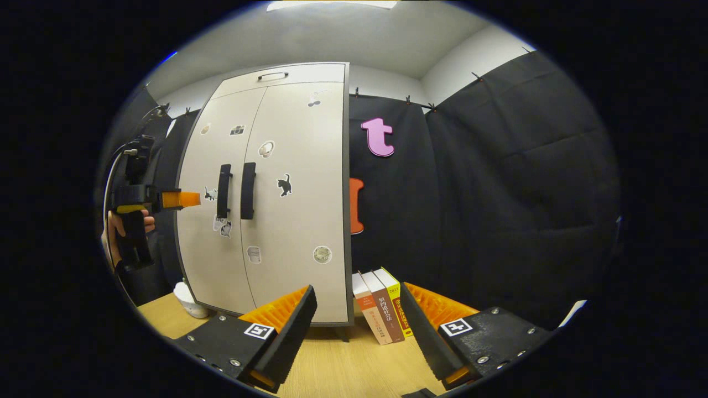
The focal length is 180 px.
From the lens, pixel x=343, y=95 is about 43 centimetres away.
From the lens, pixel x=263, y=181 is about 37 centimetres away.
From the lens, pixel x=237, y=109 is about 37 centimetres away.
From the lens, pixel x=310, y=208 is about 38 centimetres away.
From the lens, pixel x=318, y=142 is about 40 centimetres away.
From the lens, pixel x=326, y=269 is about 38 centimetres away.
